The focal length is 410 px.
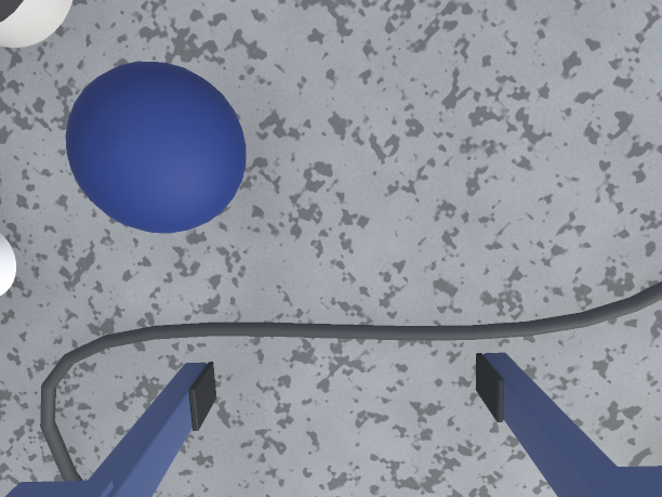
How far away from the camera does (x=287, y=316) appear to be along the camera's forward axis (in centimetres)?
13.5

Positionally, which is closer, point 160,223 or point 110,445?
point 160,223

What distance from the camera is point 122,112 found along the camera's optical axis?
8.6cm

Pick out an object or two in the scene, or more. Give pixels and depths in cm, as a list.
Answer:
- ball (156, 146): 8.8 cm

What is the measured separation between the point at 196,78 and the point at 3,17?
61mm

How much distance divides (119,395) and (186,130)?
103 mm

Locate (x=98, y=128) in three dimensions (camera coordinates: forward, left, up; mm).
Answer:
(87, 49, 25)

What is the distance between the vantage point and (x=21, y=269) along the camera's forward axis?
13.9cm

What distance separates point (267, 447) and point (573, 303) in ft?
0.364

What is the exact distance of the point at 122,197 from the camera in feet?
0.301

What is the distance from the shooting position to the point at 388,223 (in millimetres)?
128

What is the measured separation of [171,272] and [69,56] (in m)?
0.073

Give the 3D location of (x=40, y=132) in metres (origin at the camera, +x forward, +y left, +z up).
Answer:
(0.131, 0.093, 0.037)

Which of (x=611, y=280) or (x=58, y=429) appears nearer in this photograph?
(x=611, y=280)

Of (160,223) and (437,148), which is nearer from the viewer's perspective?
(160,223)

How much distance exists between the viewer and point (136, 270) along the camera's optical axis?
0.447 ft

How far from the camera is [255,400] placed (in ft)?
0.462

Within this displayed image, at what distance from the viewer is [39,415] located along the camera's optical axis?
148 mm
